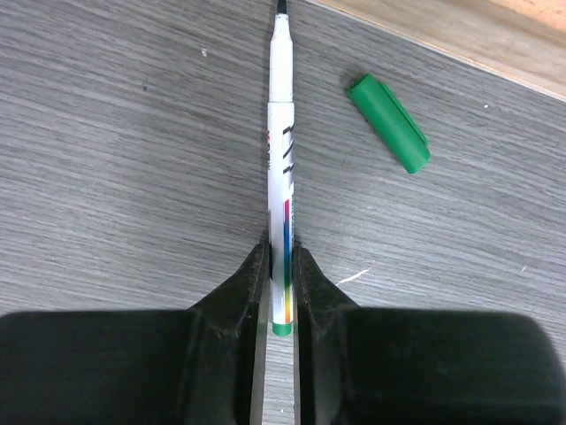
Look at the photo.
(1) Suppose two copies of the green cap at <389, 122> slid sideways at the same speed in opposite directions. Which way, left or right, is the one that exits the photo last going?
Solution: Left
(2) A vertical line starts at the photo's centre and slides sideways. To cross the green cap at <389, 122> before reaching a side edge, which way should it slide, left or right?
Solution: Right
